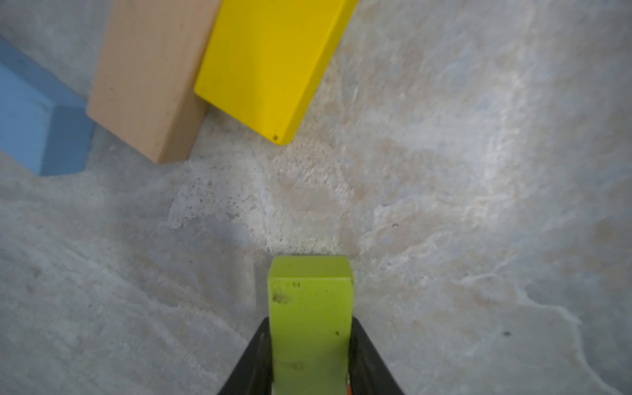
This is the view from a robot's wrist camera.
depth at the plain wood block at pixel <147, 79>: 6.7 cm.
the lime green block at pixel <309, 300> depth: 7.6 cm.
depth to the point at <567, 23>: 6.1 cm.
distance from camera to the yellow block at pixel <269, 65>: 6.0 cm.
